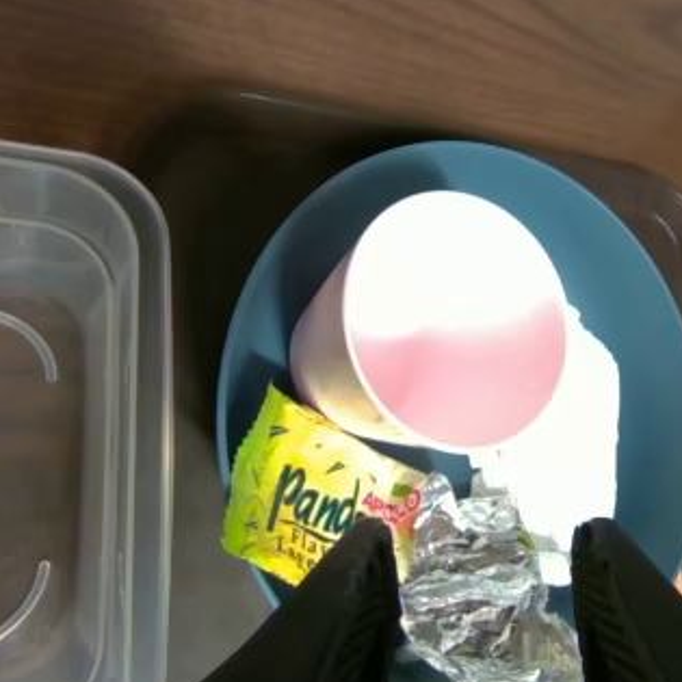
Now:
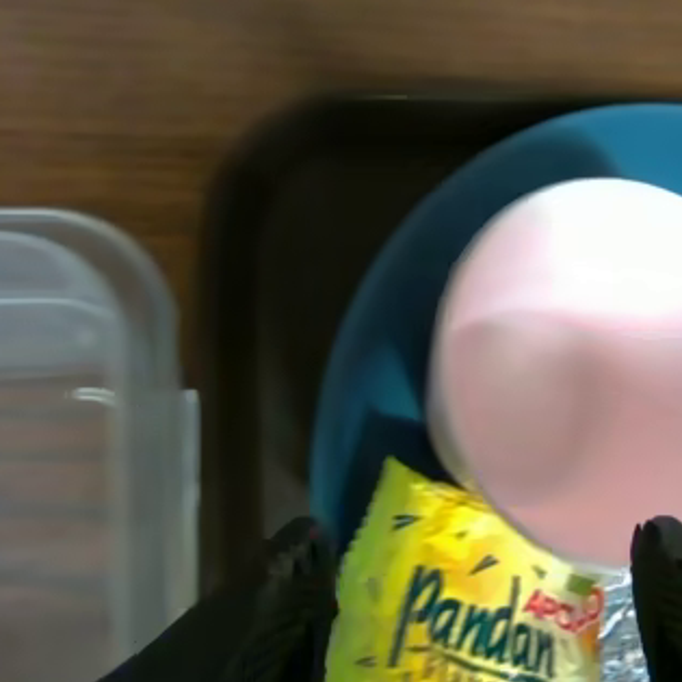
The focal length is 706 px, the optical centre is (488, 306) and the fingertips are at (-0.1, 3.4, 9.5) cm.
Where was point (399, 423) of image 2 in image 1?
[268, 360]
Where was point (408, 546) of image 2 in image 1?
[280, 450]
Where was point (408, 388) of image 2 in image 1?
[279, 335]
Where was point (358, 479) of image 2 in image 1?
[242, 397]
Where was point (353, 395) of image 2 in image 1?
[243, 338]
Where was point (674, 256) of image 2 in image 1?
[499, 256]
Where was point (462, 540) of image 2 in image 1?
[319, 449]
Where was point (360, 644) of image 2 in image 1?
[247, 512]
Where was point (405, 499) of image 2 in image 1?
[279, 415]
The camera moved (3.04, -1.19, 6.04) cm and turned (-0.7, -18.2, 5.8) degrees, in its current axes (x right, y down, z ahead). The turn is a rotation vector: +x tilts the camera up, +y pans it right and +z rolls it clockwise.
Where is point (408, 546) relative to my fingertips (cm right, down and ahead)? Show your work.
Match in image 1: (280, 450)
Lens distortion: small
Corrected for the turn = (280, 450) rotated by (0.7, 18.2, -5.8) degrees = (524, 444)
Parallax in x = 524 − 408 = 116 px
Pixels from centre = 524 − 488 = 36 px
Depth = (focal length × move right − pixels from centre × move ahead) / parallax = (706 × 3.04 − 36 × 6.04) / 116 = (2146.24 − 217.44) / 116 = 1928.8 / 116 = 16.6 cm
Right of the camera = (x − centre x) × depth / focal length = (408 − 488) × 16.6 / 706 = -1.9 cm
Down from the camera = (y − centre y) × depth / focal length = (546 − 306) × 16.6 / 706 = 5.6 cm
Offset = (right, down, depth) − fingertips = (-1.9, 5.6, 16.6) − (-0.1, 3.4, 9.5) = (-1.8, 2.2, 7.1) cm
Is that point where the fingertips would close? no
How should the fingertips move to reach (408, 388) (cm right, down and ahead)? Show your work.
Match in image 1: (279, 335)
Lens distortion: small
Corrected for the turn = (279, 335) rotated by (0.7, 18.2, -5.8) degrees = (512, 334)
Parallax in x = 512 − 408 = 104 px
Pixels from centre = 512 − 488 = 24 px
Depth = (focal length × move right − pixels from centre × move ahead) / parallax = (706 × 3.04 − 24 × 6.04) / 104 = (2146.24 − 144.96) / 104 = 2001.28 / 104 = 19.2 cm
Right of the camera = (x − centre x) × depth / focal length = (408 − 488) × 19.2 / 706 = -2.2 cm
Down from the camera = (y − centre y) × depth / focal length = (388 − 306) × 19.2 / 706 = 2.2 cm
Offset = (right, down, depth) − fingertips = (-2.2, 2.2, 19.2) − (-0.1, 3.4, 9.5) = (-2.1, -1.2, 9.7) cm
Is that point where the fingertips would close? no
